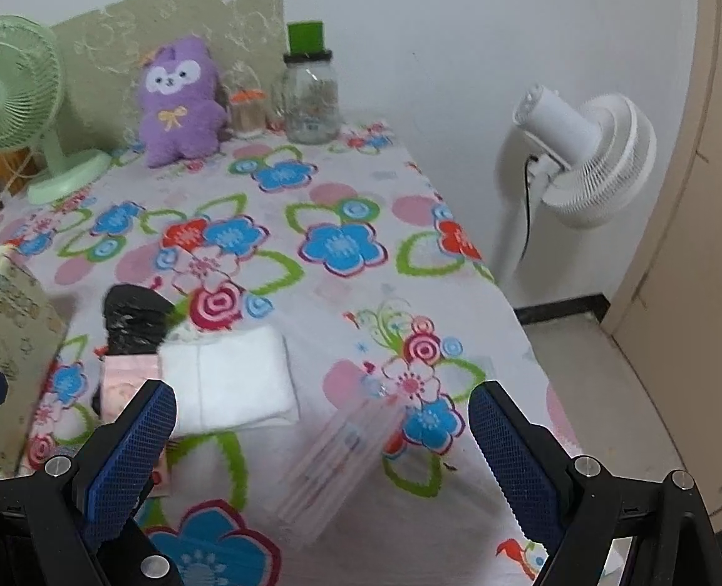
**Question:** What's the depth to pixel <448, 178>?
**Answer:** 79.6 cm.

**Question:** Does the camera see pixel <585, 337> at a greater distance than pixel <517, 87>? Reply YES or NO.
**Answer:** YES.

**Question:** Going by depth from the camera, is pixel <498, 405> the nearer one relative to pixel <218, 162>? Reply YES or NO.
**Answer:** YES.

